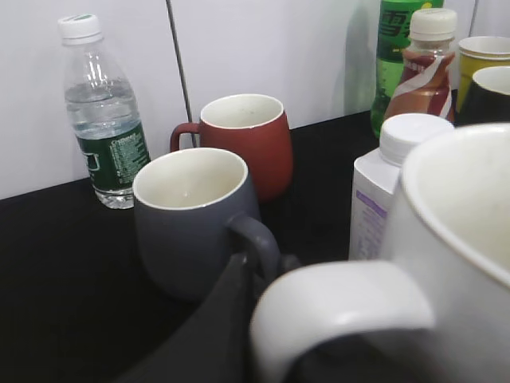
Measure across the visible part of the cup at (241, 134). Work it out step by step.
Real size: about 9.8 cm
Edge pixels: (201, 112), (292, 163)
Size in pixels = sqrt((292 - 201)^2 + (163 - 112)^2) = 104 px
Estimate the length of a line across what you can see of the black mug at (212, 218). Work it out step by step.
Real size: about 8.3 cm
Edge pixels: (138, 238), (257, 207)
Size in pixels = sqrt((257 - 138)^2 + (238 - 207)^2) = 123 px
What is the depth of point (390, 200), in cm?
22.4
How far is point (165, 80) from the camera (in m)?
0.416
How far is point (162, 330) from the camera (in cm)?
25.7
